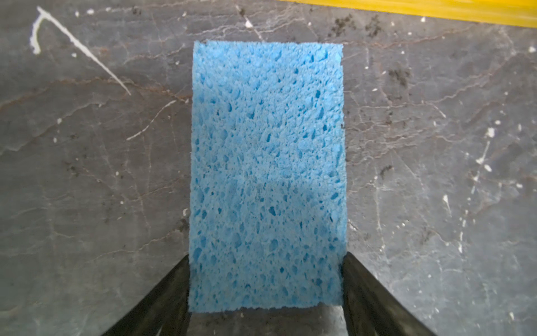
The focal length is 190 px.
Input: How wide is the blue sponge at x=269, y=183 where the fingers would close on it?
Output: around 7.3 cm
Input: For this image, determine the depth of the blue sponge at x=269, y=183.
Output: around 8.8 cm
